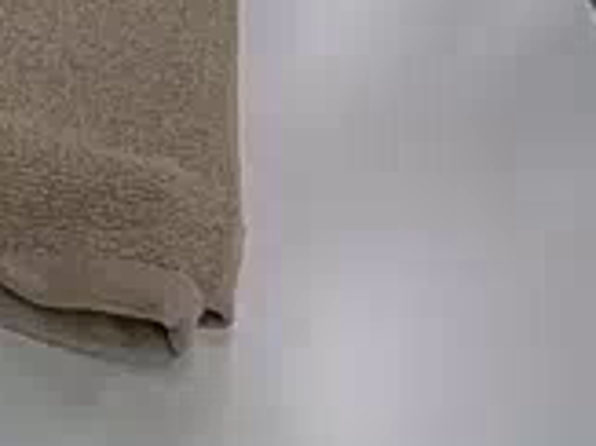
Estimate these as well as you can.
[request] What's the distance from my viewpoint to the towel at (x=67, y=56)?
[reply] It's roughly 0.274 m from the lens.
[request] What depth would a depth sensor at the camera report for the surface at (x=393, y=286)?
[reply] That's 0.309 m.
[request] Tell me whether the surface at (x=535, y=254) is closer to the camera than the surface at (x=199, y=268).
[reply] No.
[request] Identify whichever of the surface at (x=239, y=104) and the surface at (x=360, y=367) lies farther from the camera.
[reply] I think the surface at (x=239, y=104).
